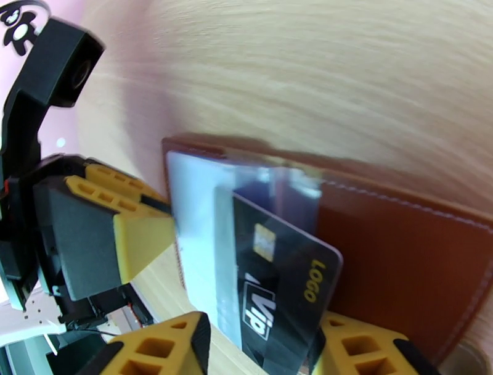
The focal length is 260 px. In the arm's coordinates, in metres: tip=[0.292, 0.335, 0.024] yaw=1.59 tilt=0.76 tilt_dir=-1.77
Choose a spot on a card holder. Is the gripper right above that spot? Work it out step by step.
Card holder: pixel (400, 258)
Going straight down, the gripper lands at: (263, 321)
Gap right in the image ≈ 0.039 m
Gap up in the image ≈ 0.036 m
Image right, in the arm's axes = (cos(yaw), sin(yaw)) = (cos(1.59), sin(1.59)) = (-0.019, 1.000)
Image up, in the arm's axes = (-sin(yaw), cos(yaw)) = (-1.000, -0.019)
Move = gap right * image right + gap up * image up = 0.039 * (-0.019, 1.000) + 0.036 * (-1.000, -0.019) = (-0.037, 0.038) m
Target = tip + move = (0.292, 0.335) + (-0.037, 0.038) = (0.255, 0.373) m
Length of the move = sqrt((-0.037)^2 + 0.038^2) = 0.053 m
Lined up (within 0.02 m)? 0.053 >= 0.02, so no
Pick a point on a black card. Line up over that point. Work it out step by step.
Black card: pixel (277, 277)
Going straight down, the gripper lands at: (263, 321)
Gap right in the image ≈ 0.005 m
Gap up in the image ≈ 0.024 m
Image right, in the arm's axes = (cos(yaw), sin(yaw)) = (cos(1.59), sin(1.59)) = (-0.019, 1.000)
Image up, in the arm's axes = (-sin(yaw), cos(yaw)) = (-1.000, -0.019)
Move = gap right * image right + gap up * image up = 0.005 * (-0.019, 1.000) + 0.024 * (-1.000, -0.019) = (-0.024, 0.005) m
Target = tip + move = (0.292, 0.335) + (-0.024, 0.005) = (0.268, 0.340) m
Length of the move = sqrt((-0.024)^2 + 0.005^2) = 0.025 m
Lined up to begin with (within 0.02 m)? 0.025 >= 0.02, so no
